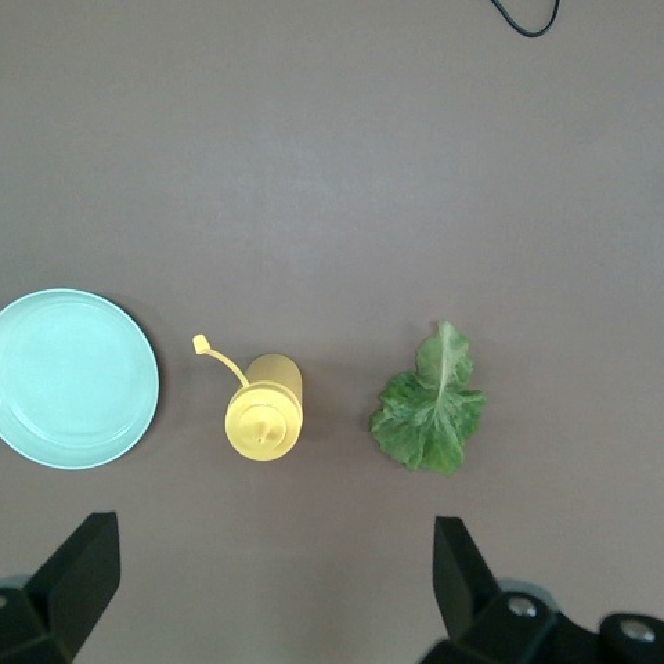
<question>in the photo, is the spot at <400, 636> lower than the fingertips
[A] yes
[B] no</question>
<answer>[A] yes</answer>
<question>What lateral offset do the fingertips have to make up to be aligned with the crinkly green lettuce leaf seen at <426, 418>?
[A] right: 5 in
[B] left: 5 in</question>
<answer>[A] right: 5 in</answer>
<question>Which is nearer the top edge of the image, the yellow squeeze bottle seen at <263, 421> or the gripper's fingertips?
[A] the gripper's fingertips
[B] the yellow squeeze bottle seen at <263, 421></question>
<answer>[B] the yellow squeeze bottle seen at <263, 421></answer>
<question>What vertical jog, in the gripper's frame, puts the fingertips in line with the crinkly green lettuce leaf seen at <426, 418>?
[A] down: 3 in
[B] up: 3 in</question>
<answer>[A] down: 3 in</answer>
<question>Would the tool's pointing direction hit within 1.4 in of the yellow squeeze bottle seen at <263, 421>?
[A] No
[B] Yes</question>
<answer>[A] No</answer>
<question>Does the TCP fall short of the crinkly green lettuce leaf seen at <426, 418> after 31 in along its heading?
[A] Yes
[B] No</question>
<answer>[B] No</answer>
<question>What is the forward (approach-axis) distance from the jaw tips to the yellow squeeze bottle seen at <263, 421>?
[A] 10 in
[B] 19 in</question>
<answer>[A] 10 in</answer>
